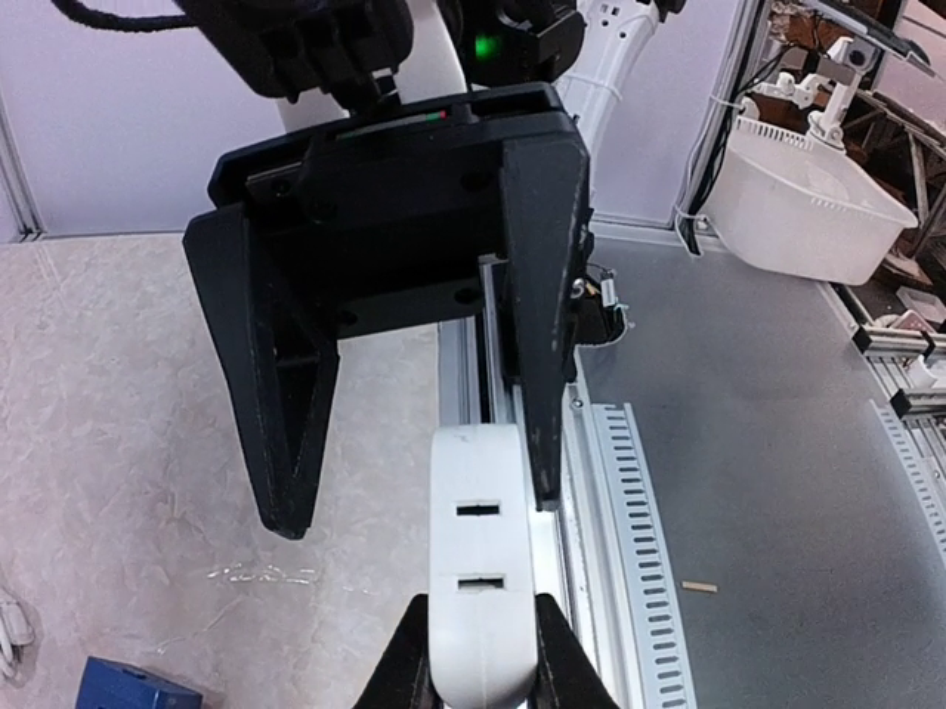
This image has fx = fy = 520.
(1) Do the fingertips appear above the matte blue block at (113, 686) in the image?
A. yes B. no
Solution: A. yes
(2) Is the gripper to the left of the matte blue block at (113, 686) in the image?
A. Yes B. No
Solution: B. No
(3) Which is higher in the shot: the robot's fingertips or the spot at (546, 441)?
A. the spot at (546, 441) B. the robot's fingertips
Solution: A. the spot at (546, 441)
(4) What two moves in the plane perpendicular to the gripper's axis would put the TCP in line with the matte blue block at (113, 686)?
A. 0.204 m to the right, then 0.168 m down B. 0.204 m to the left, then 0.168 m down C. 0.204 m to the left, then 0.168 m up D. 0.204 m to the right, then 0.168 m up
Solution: B. 0.204 m to the left, then 0.168 m down
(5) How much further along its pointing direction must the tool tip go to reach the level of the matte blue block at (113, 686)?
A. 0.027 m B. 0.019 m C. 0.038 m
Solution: C. 0.038 m
